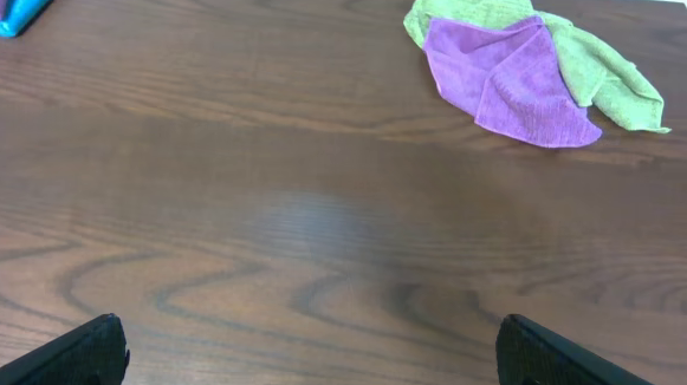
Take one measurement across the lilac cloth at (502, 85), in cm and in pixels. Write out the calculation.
True size: about 13.1 cm
Edges: (460, 108), (556, 58)
Size in the image = sqrt((556 - 460)^2 + (108 - 58)^2) = 108 px
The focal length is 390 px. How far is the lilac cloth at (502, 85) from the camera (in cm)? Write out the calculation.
Depth = focal length * true size / size in the image = 390 * 13.1 / 108 = 47.3 cm
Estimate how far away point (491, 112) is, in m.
0.48
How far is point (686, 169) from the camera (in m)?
0.47
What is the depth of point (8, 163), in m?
0.44
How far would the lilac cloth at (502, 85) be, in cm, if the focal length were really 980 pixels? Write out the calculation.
Depth = focal length * true size / size in the image = 980 * 13.1 / 108 = 118.9 cm
